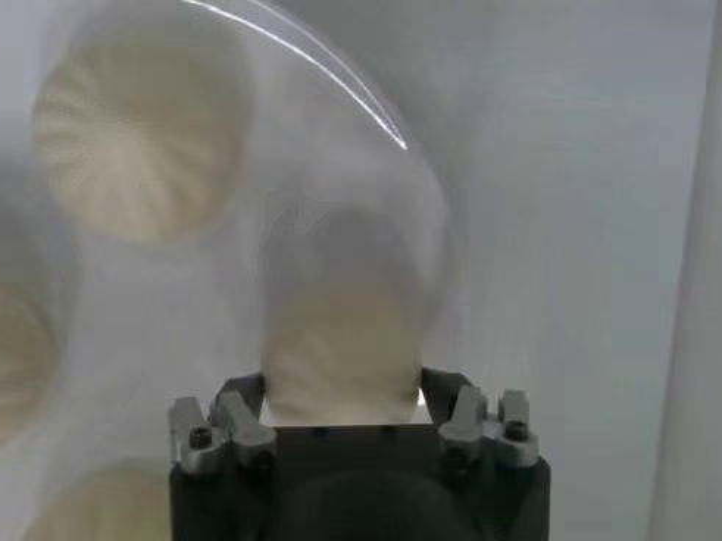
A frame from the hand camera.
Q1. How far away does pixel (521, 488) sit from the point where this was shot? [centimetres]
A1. 14.2 centimeters

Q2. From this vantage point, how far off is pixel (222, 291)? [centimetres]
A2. 22.9 centimeters

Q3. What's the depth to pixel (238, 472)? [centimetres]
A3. 14.1 centimeters

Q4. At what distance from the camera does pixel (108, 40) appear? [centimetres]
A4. 19.1 centimeters

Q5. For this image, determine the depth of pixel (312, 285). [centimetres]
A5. 24.0 centimeters

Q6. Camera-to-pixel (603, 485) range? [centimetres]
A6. 31.6 centimeters

